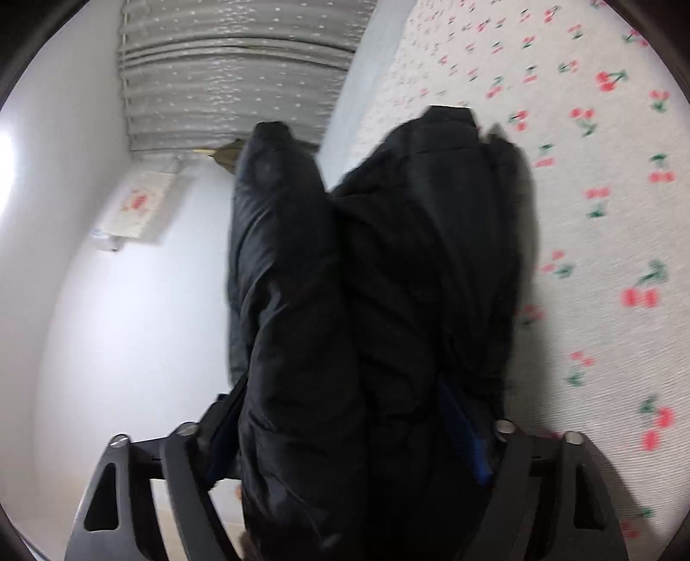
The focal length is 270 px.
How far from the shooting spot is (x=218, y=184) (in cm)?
213.0

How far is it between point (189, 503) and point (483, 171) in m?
0.17

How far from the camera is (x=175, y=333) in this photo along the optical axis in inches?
62.31

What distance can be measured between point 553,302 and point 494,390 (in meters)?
0.05

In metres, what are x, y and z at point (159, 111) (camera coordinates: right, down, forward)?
(-1.772, -1.813, 1.566)

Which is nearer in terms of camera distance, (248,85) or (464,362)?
(464,362)

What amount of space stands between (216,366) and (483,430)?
1.83 m

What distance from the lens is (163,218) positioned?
1844 millimetres

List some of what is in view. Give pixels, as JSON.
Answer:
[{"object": "cherry-print cover", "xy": [604, 241]}, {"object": "white wall", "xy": [108, 323]}]

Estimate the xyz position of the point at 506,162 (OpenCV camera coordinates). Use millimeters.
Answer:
(93, -79, 115)

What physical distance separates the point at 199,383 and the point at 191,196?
1636 mm

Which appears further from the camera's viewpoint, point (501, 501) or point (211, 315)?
point (211, 315)

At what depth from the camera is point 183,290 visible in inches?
67.16

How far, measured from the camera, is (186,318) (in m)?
1.65

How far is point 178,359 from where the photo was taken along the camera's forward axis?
5.020 feet

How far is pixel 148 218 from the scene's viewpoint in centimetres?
178.5

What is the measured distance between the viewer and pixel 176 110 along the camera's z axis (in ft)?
5.32

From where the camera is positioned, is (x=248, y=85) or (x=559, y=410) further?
(x=248, y=85)
